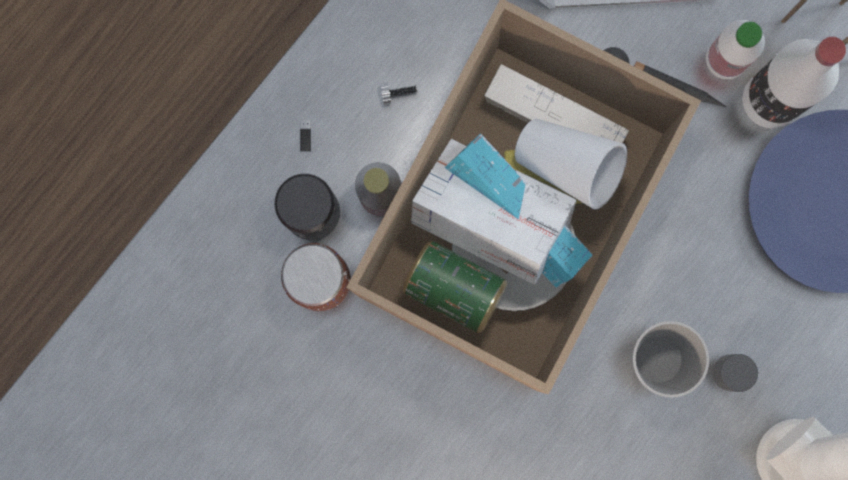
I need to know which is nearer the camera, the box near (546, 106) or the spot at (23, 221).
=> box near (546, 106)
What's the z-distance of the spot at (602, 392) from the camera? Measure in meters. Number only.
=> 1.89
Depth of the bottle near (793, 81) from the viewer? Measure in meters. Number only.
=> 1.71
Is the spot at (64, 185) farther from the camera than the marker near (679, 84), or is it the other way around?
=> spot at (64, 185)
